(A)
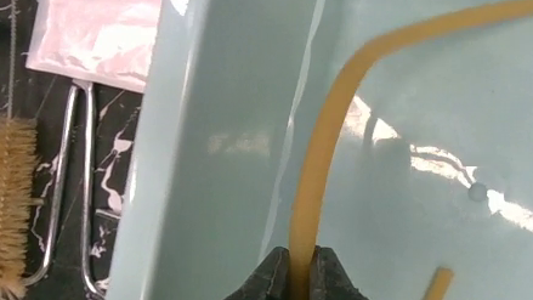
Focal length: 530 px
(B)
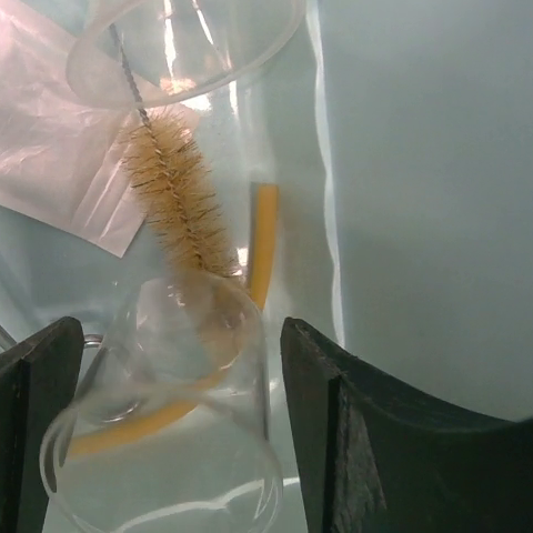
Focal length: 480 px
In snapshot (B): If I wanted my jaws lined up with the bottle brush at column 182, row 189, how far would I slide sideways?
right 0.1 cm
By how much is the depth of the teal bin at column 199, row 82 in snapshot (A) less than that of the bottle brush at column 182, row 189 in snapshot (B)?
4.3 cm
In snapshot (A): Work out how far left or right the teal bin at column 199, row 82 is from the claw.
left 2.2 cm
